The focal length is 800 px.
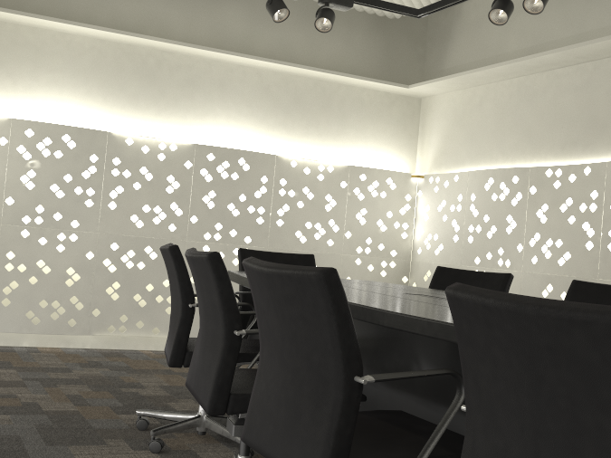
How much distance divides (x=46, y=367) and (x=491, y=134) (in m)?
3.25

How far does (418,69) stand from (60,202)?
9.73 feet

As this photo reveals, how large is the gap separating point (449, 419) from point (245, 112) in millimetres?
4201

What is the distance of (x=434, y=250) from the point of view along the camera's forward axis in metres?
5.85

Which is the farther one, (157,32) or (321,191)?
(321,191)

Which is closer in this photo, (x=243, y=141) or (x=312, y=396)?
(x=312, y=396)

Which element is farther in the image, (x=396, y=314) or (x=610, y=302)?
(x=610, y=302)

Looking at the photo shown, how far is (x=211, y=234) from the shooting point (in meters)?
5.40

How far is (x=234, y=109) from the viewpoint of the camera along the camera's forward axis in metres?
5.60

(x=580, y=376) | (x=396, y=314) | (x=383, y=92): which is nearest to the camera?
(x=580, y=376)

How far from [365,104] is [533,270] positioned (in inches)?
74.0

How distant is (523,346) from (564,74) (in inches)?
164

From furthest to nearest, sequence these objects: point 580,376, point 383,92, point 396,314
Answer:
1. point 383,92
2. point 396,314
3. point 580,376

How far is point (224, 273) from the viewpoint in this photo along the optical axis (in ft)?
7.19

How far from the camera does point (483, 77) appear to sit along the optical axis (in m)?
5.42

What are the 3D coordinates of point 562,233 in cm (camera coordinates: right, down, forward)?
(149, 2, 478)

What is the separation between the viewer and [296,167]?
5.69m

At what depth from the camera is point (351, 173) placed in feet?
19.3

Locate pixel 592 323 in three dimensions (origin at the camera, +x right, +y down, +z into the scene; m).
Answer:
(0.37, 0.12, 1.07)

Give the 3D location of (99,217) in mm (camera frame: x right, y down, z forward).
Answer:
(-1314, -72, 5042)

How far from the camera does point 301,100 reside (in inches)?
230

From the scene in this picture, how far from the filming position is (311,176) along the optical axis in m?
5.74

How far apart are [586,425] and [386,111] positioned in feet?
17.0
